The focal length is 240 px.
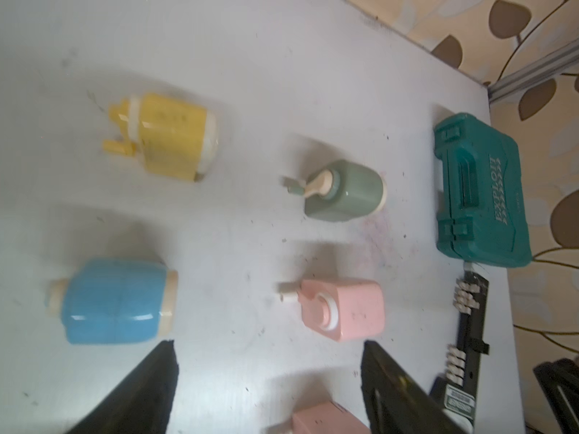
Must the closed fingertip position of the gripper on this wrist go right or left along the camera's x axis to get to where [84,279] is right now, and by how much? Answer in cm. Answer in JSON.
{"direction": "left", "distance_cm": 13.1}

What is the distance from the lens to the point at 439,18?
1.633 feet

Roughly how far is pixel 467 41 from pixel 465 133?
23.5 cm

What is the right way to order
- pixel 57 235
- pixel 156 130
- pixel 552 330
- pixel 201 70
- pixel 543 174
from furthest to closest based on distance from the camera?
1. pixel 543 174
2. pixel 552 330
3. pixel 201 70
4. pixel 57 235
5. pixel 156 130

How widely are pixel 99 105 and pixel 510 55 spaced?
781 mm

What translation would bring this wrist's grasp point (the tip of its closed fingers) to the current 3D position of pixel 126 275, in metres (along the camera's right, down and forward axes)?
(-0.109, -0.011, 0.069)

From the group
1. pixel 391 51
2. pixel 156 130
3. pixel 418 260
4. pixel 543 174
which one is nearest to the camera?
pixel 156 130

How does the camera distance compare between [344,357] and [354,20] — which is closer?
[344,357]

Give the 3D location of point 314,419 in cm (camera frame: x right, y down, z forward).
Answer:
(2.5, 20.3, 26.3)

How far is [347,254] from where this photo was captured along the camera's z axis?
35.6cm

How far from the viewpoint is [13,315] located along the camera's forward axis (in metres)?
0.184

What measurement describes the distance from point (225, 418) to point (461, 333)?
1.312 feet

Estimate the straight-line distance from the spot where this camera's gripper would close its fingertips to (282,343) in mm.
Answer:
216

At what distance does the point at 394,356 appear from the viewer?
1.210ft

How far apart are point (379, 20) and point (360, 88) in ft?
0.551

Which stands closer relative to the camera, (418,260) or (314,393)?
(314,393)

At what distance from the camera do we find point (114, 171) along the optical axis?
23.3 cm

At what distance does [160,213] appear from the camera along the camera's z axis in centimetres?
24.7

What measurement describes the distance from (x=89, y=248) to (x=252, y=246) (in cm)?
16.4

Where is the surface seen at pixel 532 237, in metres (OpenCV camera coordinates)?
(0.542, 0.042, 0.592)

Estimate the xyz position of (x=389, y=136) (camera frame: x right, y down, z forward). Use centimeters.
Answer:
(17.1, -13.1, 43.6)

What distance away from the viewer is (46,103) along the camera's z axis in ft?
0.702

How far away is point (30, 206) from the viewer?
198 mm

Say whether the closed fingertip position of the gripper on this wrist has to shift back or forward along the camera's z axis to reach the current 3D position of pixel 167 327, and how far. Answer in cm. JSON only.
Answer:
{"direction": "forward", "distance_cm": 7.7}

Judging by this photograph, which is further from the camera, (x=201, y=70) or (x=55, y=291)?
(x=201, y=70)

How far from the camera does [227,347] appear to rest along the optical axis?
261 mm
